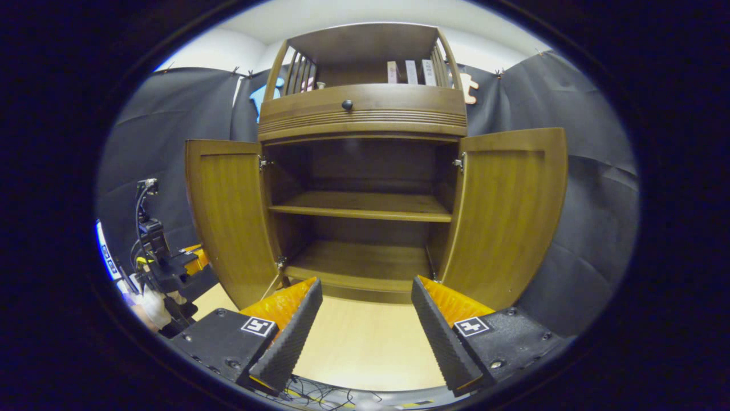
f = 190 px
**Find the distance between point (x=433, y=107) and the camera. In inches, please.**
13.7 in

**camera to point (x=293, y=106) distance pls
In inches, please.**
15.6 in

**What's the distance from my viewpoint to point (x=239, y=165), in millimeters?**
389 mm

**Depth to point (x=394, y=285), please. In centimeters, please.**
56.6 cm

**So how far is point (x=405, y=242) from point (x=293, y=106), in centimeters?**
78.3 cm

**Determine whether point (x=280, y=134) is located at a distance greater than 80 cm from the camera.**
nope

